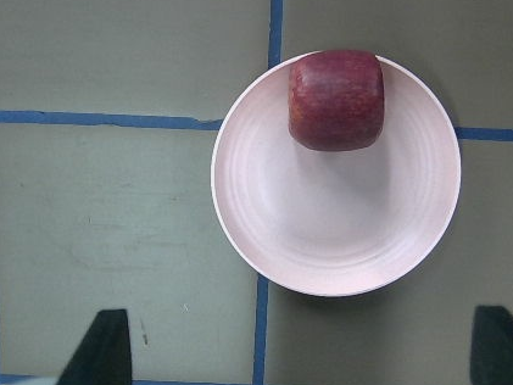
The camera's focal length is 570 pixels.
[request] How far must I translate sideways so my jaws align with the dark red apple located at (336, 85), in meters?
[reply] Right by 0.036 meters.
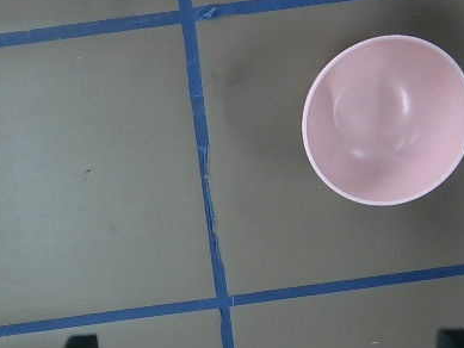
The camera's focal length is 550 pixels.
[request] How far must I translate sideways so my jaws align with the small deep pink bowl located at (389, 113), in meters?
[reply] Right by 0.116 meters.
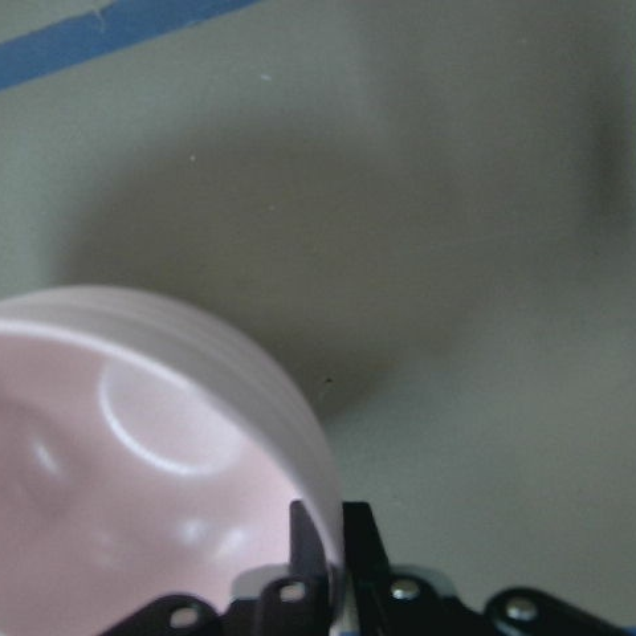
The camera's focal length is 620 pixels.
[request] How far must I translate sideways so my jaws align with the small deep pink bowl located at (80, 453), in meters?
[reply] Left by 0.075 meters.
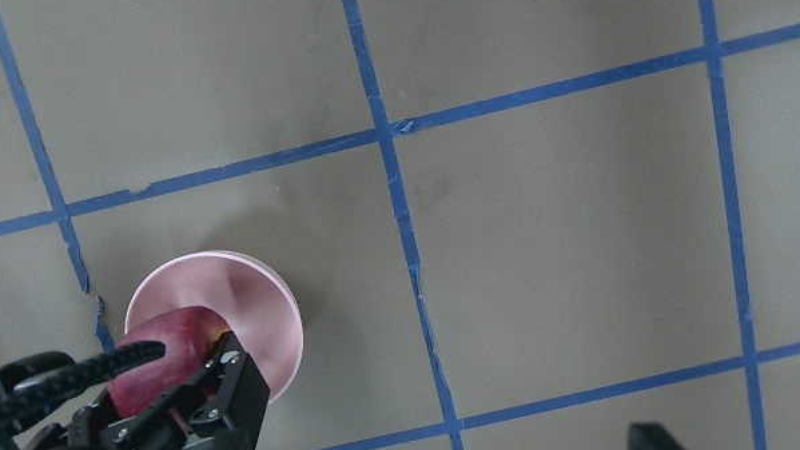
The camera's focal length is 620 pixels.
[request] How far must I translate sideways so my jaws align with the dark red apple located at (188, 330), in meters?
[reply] Left by 0.128 meters.
